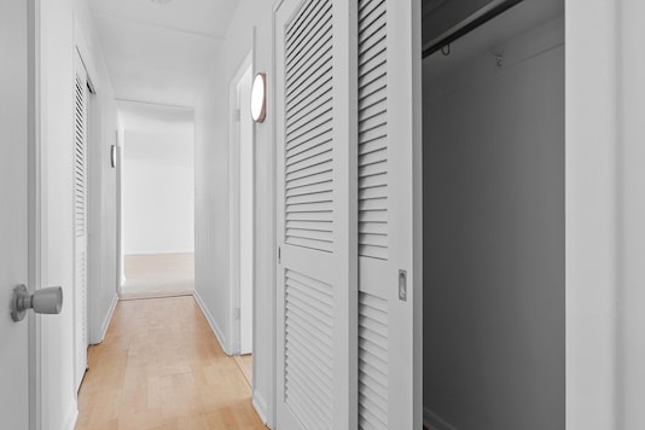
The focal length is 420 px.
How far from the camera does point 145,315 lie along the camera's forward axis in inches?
174

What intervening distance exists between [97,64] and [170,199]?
7.32 meters

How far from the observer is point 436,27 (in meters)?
2.22

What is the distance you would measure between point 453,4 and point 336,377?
181 cm

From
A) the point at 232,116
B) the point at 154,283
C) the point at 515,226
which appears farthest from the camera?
the point at 154,283

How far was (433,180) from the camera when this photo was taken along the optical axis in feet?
7.05

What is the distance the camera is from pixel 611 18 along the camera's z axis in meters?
0.52

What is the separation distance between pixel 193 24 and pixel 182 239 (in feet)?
26.8

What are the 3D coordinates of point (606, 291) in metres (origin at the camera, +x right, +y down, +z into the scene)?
(0.36, 0.10, 0.52)

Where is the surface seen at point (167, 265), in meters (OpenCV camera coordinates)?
(-3.11, 1.01, 8.58)

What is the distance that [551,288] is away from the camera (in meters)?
1.52

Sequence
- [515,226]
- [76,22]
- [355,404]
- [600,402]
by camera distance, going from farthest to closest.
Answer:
1. [76,22]
2. [515,226]
3. [355,404]
4. [600,402]

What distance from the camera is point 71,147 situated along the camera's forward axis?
224 cm

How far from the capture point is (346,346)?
1.27 metres

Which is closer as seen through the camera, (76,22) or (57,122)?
(57,122)

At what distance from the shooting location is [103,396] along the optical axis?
8.19ft

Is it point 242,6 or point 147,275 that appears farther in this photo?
point 147,275

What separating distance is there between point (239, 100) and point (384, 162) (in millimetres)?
2270

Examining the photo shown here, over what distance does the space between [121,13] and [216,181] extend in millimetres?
1406

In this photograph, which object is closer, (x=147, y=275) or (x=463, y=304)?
(x=463, y=304)

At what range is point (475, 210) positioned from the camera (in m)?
1.88

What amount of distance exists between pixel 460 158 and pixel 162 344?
9.17ft

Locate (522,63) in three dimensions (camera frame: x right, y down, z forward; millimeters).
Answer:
(782, -592, 1615)
